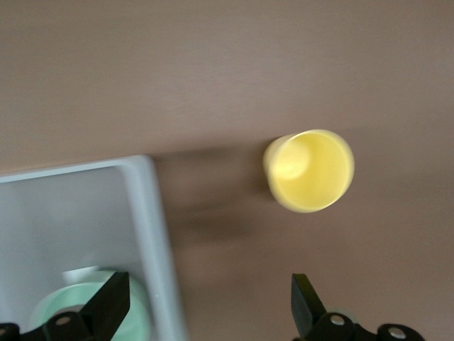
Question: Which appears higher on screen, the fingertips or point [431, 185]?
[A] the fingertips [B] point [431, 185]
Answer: [B]

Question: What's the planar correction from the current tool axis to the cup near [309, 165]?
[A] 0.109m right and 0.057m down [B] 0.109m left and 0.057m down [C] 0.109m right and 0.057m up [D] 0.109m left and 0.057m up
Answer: [C]

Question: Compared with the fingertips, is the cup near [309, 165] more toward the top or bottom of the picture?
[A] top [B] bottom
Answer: [A]

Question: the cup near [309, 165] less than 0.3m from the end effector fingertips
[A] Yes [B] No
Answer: [A]

